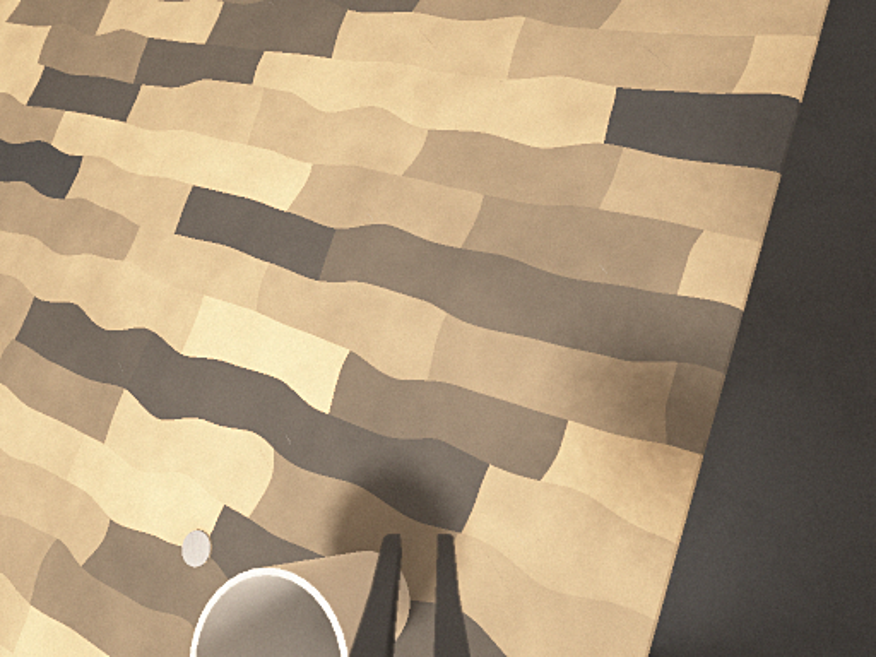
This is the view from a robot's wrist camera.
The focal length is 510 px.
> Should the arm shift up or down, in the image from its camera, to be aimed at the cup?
down
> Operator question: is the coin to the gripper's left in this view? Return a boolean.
true
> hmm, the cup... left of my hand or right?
left
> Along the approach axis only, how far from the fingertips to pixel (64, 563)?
16.8 centimetres
